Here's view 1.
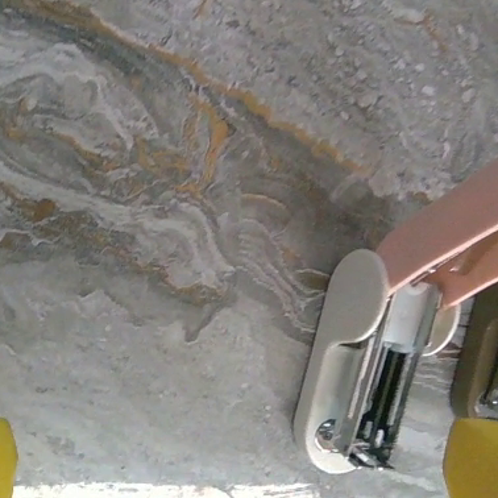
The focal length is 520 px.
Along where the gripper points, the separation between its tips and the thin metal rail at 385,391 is forty-four millimetres.
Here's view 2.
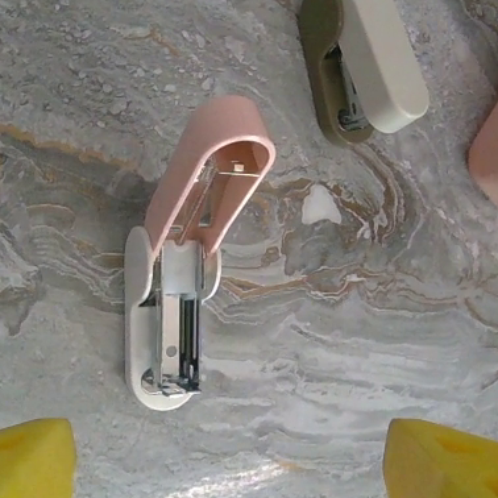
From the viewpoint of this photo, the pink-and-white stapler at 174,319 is one hundred seventy-eight millimetres away.
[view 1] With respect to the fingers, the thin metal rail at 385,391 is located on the right.
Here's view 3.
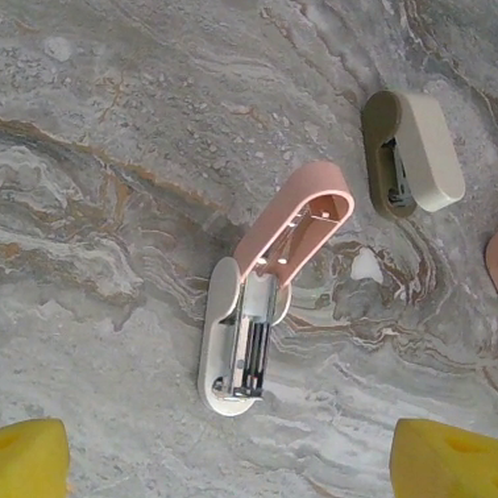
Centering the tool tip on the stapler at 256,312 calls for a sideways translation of eleven millimetres to the right.
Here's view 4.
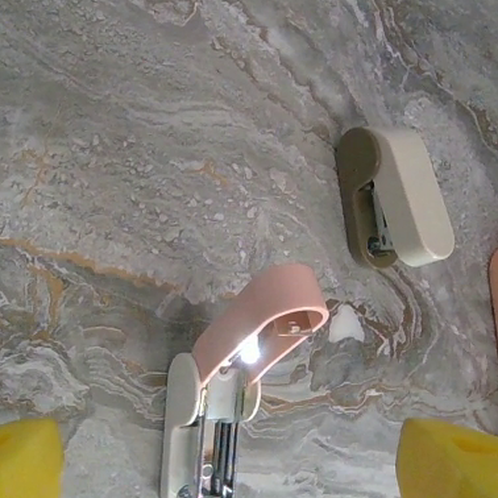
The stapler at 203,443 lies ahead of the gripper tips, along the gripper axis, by sixty-nine millimetres.
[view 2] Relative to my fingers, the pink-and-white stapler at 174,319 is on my left.
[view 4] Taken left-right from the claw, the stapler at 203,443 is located nine millimetres to the left.
